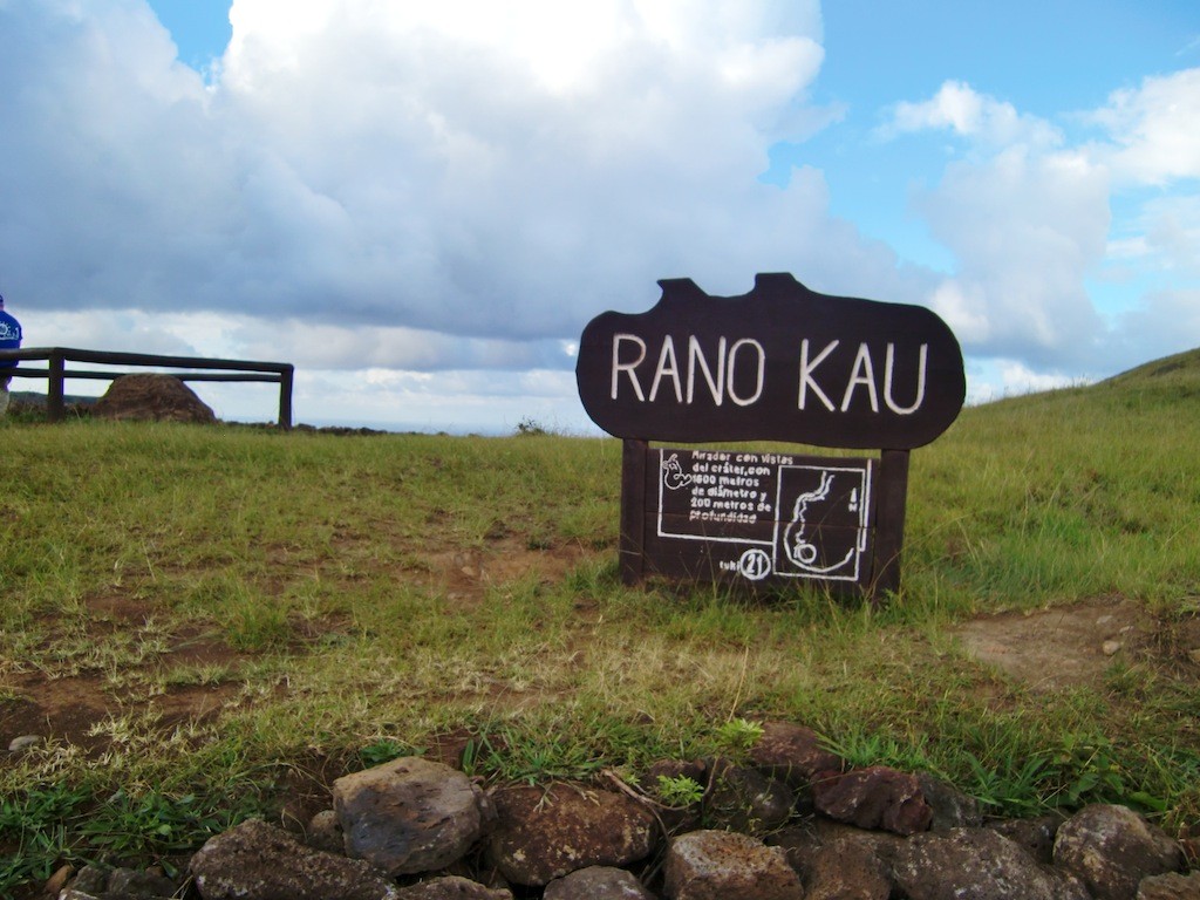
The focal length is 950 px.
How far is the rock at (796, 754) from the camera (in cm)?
383.2
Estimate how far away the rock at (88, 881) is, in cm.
326.8
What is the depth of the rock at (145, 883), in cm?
327.5
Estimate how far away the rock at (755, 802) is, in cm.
367.2
